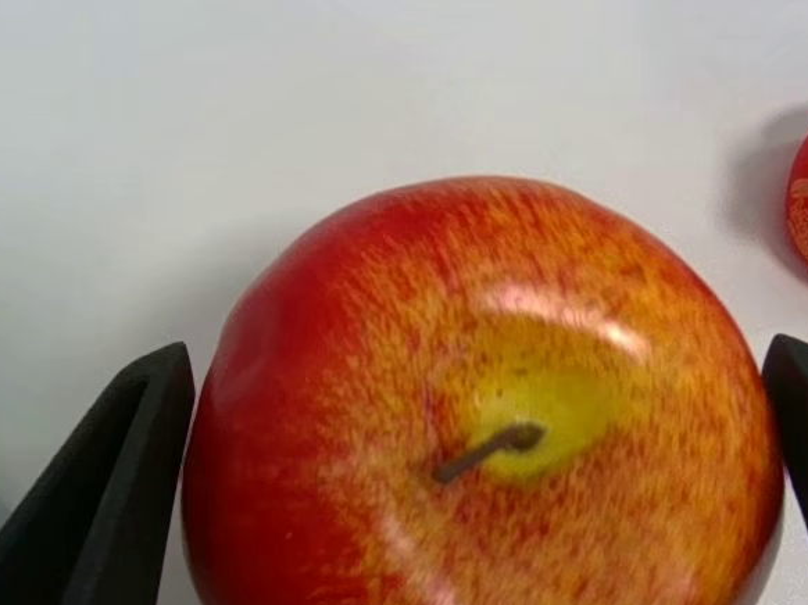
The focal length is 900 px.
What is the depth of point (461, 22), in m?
0.202
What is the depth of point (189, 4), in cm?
19.3
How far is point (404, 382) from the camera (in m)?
0.091
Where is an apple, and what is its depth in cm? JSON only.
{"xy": [482, 464], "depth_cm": 9.0}
